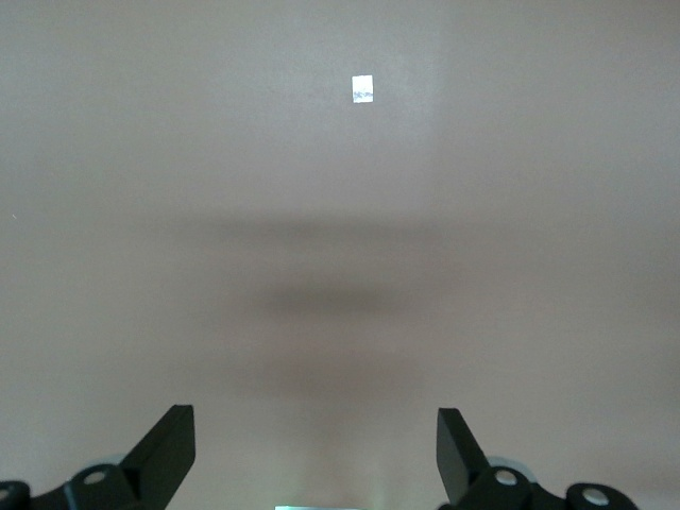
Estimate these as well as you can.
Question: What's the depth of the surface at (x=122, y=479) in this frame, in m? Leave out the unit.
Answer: 0.104

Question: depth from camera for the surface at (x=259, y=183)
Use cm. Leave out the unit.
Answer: 51.3

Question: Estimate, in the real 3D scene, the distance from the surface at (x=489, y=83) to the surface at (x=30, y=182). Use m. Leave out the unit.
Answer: 0.574

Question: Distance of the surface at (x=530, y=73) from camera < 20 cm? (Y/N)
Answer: N

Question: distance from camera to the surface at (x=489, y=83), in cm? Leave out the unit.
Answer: 48.0

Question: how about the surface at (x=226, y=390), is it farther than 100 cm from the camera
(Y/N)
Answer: N

